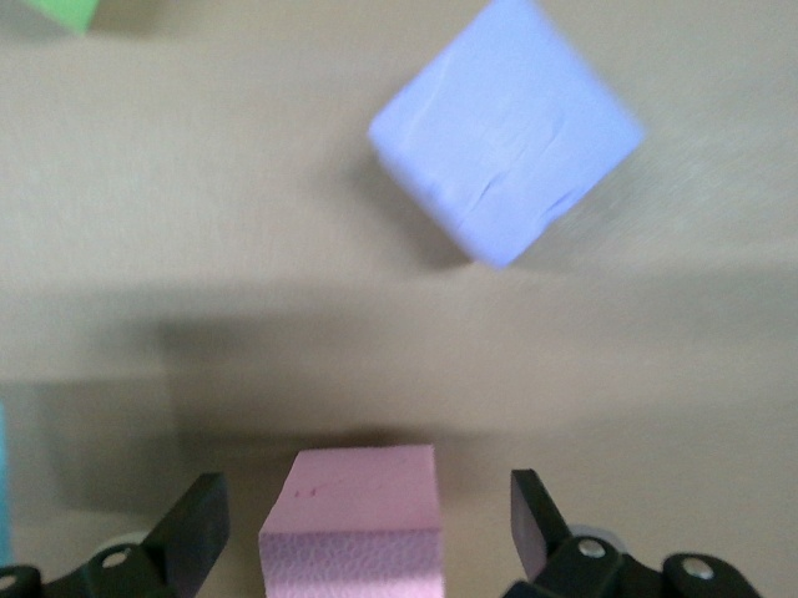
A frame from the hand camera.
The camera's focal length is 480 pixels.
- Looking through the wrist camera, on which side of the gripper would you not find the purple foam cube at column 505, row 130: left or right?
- Left.
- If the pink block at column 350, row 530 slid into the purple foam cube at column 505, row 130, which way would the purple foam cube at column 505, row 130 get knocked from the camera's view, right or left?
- Right.
